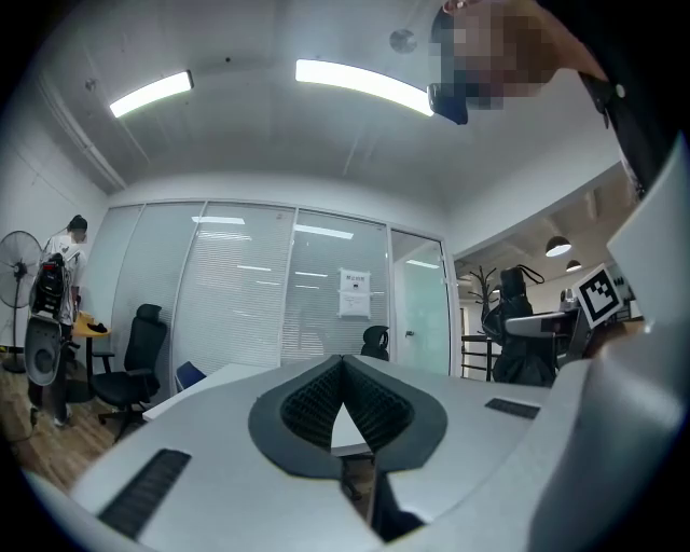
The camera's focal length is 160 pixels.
Question: depth of the table near (215,381)
[m]
Answer: 0.78

Question: depth of the point at (264,150)
[m]
Answer: 1.74

Question: depth of the point at (263,244)
[m]
Answer: 1.49

